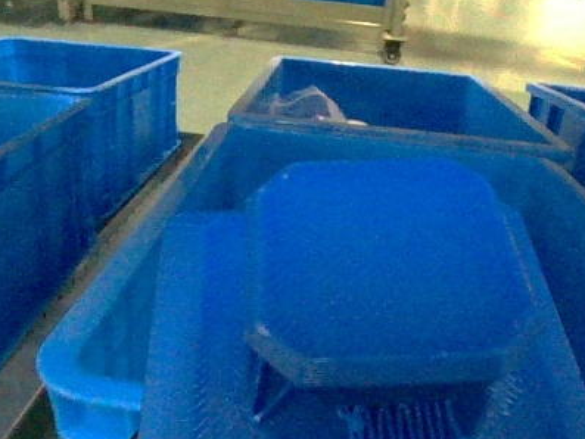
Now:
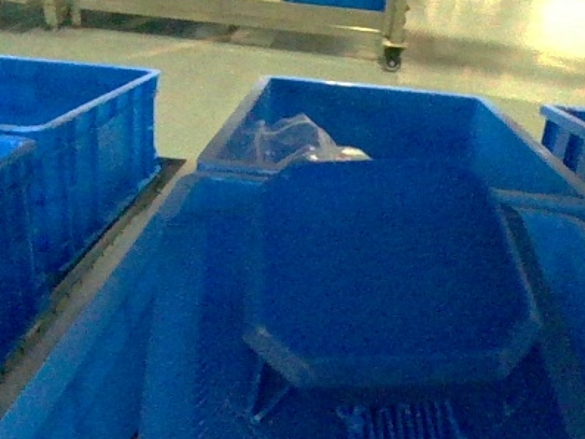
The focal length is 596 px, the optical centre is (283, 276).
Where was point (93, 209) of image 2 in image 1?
[128, 170]
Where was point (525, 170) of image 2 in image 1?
[506, 127]
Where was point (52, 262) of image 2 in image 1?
[96, 210]
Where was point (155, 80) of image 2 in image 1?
[177, 60]
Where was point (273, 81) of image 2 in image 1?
[284, 61]
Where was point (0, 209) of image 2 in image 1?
[65, 152]
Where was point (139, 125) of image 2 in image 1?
[164, 100]
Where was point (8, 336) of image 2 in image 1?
[67, 263]
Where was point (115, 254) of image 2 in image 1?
[148, 208]
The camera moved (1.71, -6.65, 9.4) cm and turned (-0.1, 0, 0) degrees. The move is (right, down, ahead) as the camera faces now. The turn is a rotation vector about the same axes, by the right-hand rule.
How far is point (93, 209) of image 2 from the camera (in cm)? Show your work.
In image 1: (128, 170)
Lens distortion: small
Corrected for the turn = (128, 170) rotated by (0.1, 0, 0) degrees = (128, 169)
Shift in y = 169 − 209 = -40 px
Pixels from centre = 169 − 276 = -107 px
Depth = (focal length × move down − pixels from centre × move ahead) ÷ shift = (596 × (-6.65) − (-107) × 9.4) ÷ (-40) = (-3963.4 − (-1005.8)) ÷ (-40) = -2957.6 ÷ (-40) = 73.9 cm
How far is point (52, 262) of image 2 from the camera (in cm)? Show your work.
In image 1: (96, 210)
Lens distortion: small
Corrected for the turn = (96, 210) rotated by (0.1, 0, 0) degrees = (96, 209)
Shift in y = 209 − 262 = -53 px
Pixels from centre = 209 − 276 = -67 px
Depth = (focal length × move down − pixels from centre × move ahead) ÷ shift = (596 × (-6.65) − (-67) × 9.4) ÷ (-53) = (-3963.4 − (-629.8)) ÷ (-53) = -3333.6 ÷ (-53) = 62.9 cm
